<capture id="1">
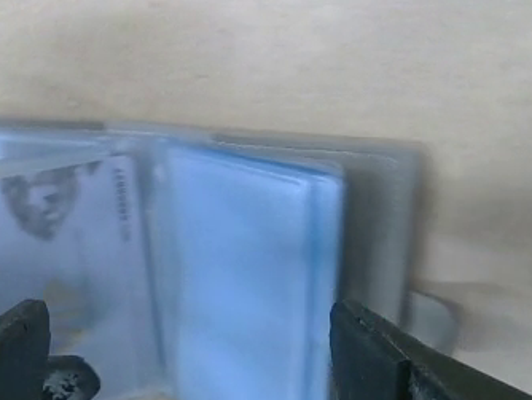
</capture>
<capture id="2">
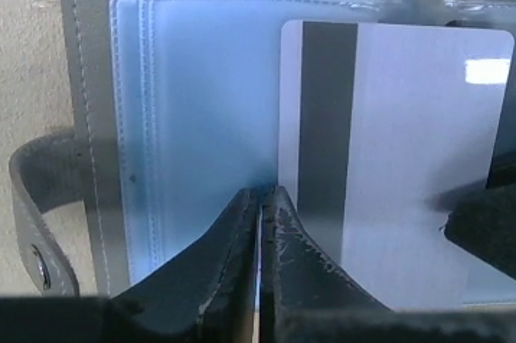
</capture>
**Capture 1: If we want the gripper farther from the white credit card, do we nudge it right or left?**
right

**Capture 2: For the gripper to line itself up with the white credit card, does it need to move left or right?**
right

